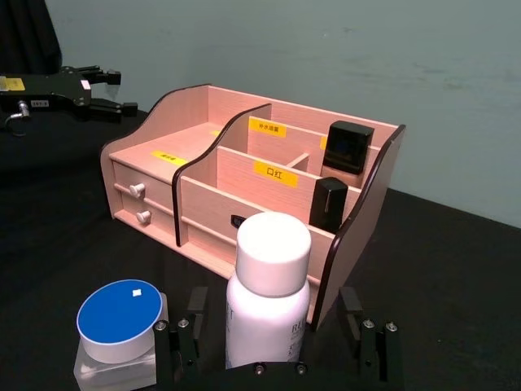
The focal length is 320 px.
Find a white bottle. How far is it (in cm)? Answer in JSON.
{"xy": [269, 287], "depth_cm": 14.6}
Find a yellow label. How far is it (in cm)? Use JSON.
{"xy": [273, 173], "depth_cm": 31.6}
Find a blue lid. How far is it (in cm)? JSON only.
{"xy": [124, 309], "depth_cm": 21.5}
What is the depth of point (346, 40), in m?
0.480
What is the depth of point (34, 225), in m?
0.375
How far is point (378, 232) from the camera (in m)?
0.406
